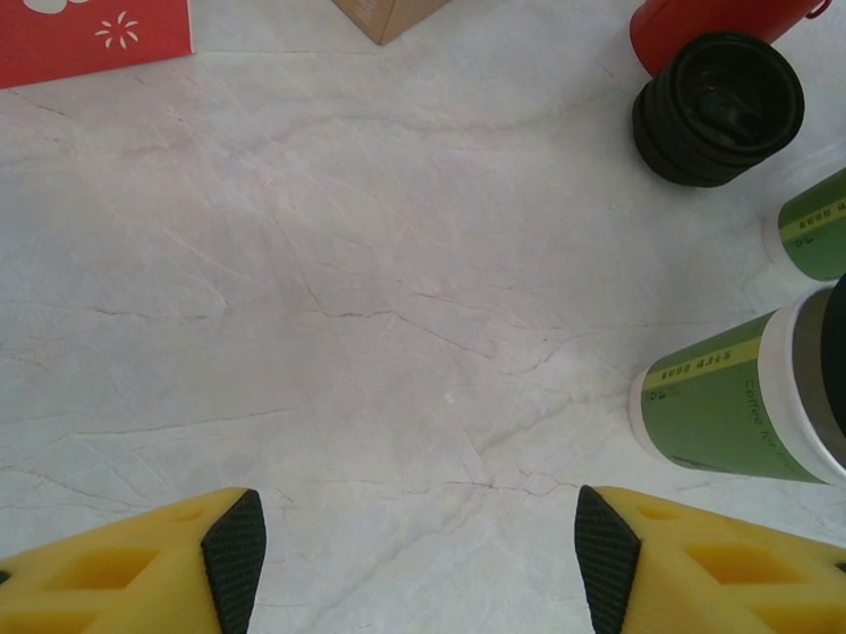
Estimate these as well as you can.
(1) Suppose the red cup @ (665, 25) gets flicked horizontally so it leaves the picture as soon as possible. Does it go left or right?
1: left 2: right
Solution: 2
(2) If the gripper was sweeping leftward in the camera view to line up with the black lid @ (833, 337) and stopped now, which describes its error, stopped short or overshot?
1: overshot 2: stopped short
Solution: 1
